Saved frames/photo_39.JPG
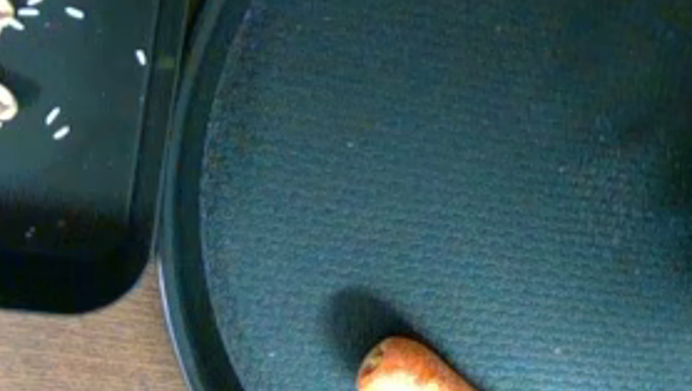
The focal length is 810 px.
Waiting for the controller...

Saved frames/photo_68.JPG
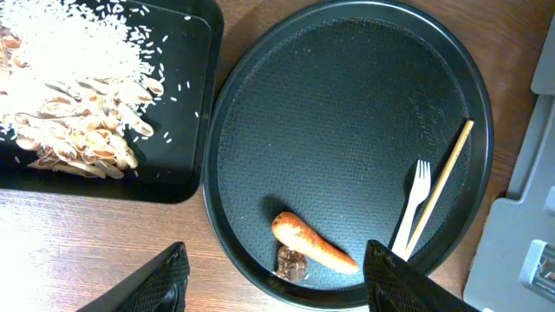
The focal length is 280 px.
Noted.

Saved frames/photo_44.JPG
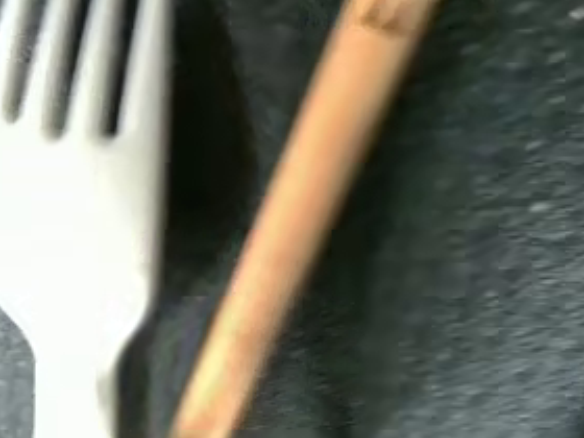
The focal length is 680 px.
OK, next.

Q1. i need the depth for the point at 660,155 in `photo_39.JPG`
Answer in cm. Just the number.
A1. 33.3

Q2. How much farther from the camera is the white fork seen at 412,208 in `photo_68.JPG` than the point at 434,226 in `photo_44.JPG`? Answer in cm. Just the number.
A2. 27.9

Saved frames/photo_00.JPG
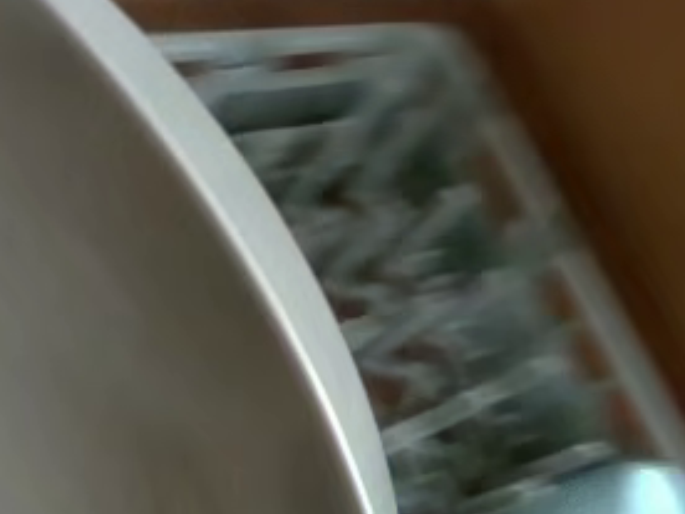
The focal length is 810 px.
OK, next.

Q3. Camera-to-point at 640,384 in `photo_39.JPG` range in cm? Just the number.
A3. 35.2

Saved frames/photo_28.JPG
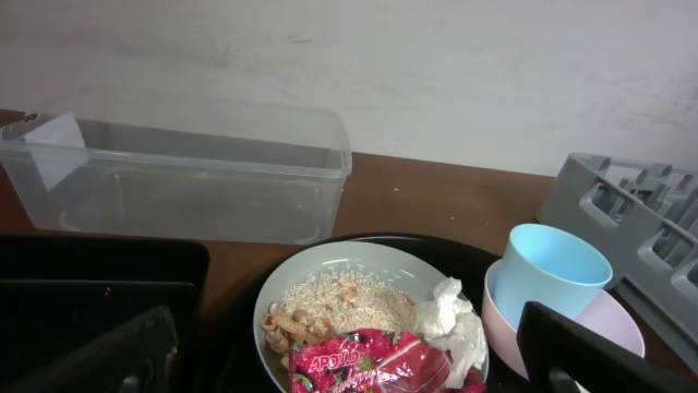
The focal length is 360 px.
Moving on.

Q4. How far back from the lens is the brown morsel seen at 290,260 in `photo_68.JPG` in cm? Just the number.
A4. 33.3

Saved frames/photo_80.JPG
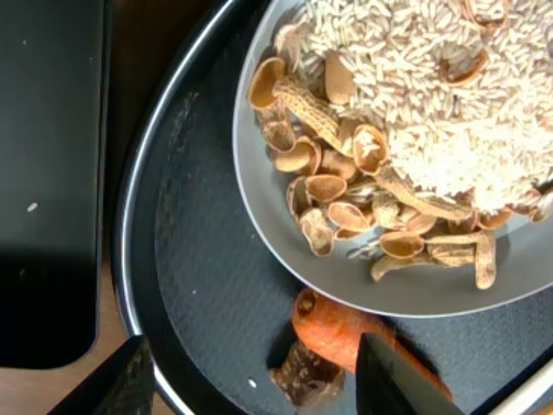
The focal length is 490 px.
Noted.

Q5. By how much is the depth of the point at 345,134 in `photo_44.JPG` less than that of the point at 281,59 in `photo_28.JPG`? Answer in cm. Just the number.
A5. 47.5

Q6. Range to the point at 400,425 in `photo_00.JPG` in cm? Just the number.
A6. 47.2

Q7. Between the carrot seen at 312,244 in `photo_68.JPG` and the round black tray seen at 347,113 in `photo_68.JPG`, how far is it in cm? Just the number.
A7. 15.7

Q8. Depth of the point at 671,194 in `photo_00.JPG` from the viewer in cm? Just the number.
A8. 66.5

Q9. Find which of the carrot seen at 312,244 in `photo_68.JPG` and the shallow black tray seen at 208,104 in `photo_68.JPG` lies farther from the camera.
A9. carrot

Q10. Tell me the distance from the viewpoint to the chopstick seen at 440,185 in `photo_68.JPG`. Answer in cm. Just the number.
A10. 37.1

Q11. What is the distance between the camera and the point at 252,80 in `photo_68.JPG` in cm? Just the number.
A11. 29.0

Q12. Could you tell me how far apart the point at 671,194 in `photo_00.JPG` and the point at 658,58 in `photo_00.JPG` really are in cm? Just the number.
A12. 11.3

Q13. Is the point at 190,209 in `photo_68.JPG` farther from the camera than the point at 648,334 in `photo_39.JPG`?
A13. no

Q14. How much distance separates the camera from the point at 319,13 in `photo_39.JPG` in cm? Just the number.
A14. 29.6

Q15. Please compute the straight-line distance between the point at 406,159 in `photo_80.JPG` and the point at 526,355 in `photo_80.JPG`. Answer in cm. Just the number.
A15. 16.8

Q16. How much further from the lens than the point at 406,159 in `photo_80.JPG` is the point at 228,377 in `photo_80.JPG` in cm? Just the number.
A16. 8.4

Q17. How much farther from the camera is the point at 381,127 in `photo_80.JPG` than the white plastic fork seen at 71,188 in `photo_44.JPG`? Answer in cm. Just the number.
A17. 9.4

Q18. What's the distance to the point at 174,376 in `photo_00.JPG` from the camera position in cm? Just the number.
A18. 10.9

